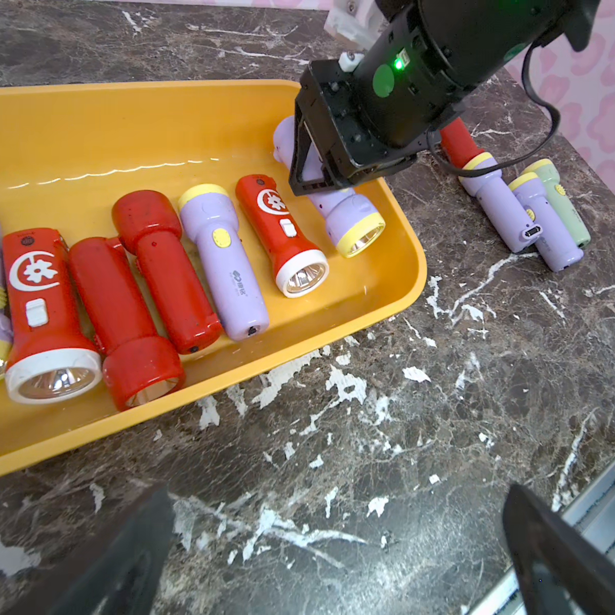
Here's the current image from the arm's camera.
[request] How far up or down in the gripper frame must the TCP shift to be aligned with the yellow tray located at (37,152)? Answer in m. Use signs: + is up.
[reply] 0.066
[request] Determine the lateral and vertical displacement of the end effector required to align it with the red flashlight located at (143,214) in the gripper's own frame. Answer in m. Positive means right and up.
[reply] [-0.145, 0.028]
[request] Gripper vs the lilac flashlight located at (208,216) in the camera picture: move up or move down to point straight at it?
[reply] up
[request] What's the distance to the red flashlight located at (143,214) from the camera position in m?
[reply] 0.260
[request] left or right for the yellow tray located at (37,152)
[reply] left
